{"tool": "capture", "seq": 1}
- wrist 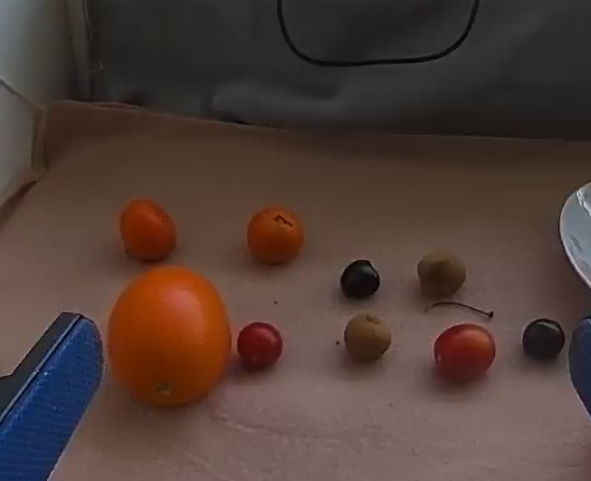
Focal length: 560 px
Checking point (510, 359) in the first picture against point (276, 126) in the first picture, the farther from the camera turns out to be point (276, 126) in the first picture.
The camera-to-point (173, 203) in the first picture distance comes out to 41.5cm.
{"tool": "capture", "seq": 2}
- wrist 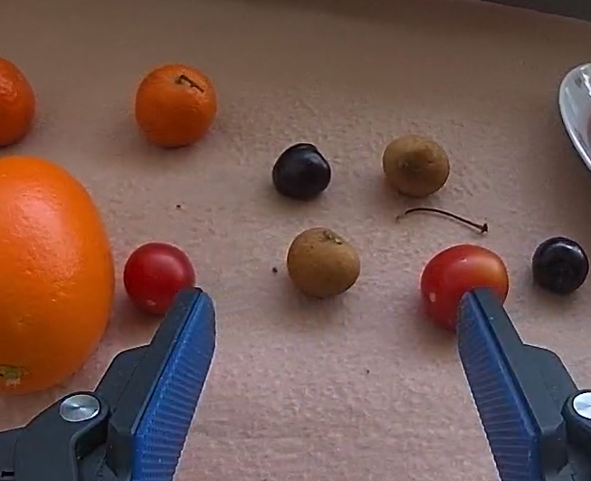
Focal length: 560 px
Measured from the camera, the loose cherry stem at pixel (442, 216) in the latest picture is 23.9cm away.
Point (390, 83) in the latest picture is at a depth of 29.3cm.
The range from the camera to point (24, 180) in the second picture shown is 15.3cm.
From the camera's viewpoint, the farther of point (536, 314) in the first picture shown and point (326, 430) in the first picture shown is point (536, 314) in the first picture shown.
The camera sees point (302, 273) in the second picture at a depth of 19.7cm.
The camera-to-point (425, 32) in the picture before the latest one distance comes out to 40.4cm.
